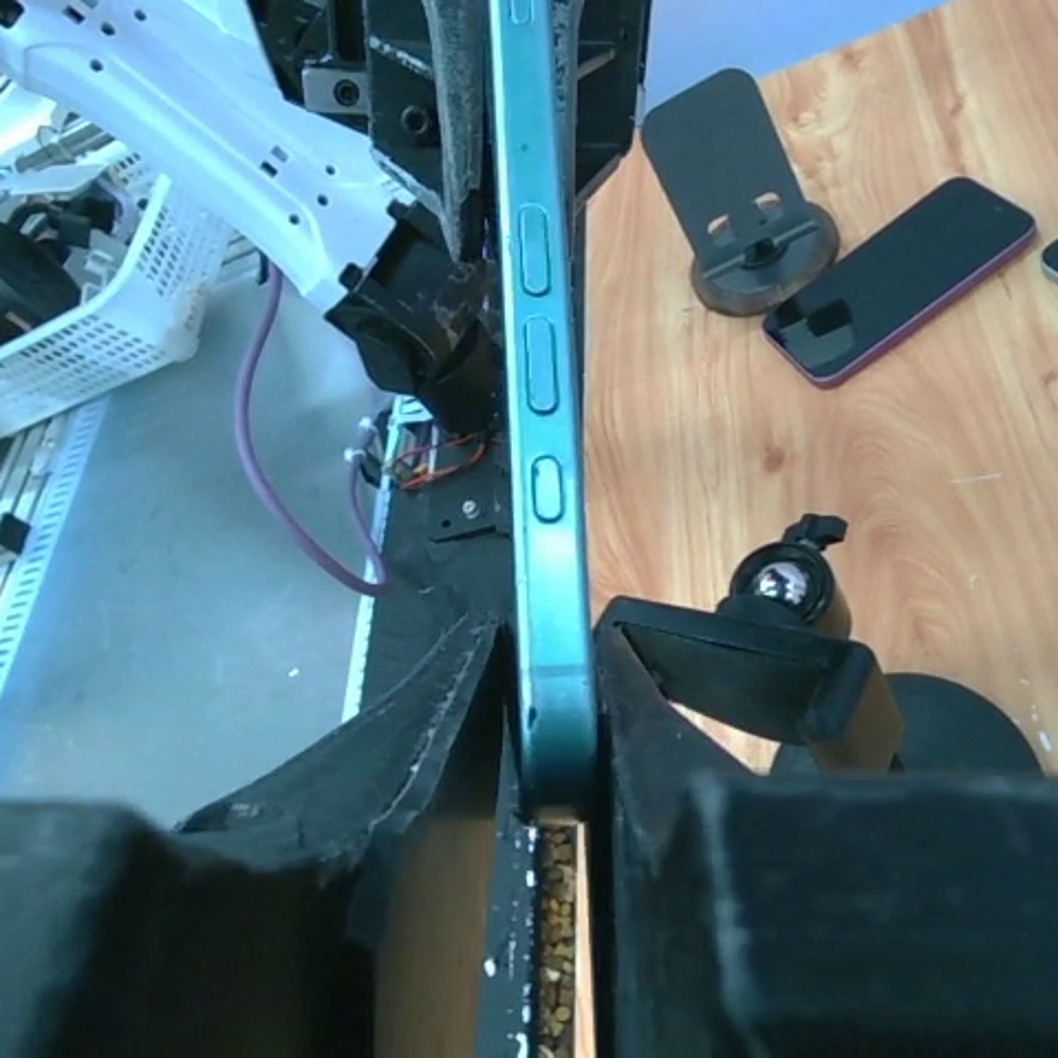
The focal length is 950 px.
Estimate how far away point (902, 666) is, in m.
0.425
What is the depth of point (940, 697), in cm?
39.9
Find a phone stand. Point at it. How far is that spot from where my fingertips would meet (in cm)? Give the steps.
Where the fingertips would meet: pixel (541, 638), depth ≈ 14.9 cm
Phone stand: pixel (761, 232), depth ≈ 54.0 cm
Ahead = object depth - fingertip depth = 54.0 - 14.9 = 39.1 cm
Right of the fingertips ≈ 11.0 cm
Down from the fingertips ≈ -18.4 cm
Straight-line distance = √(ahead² + right² + down²) = √(39.1² + 11.0² + (-18.4)²) = 44.6 cm
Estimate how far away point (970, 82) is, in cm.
59.5
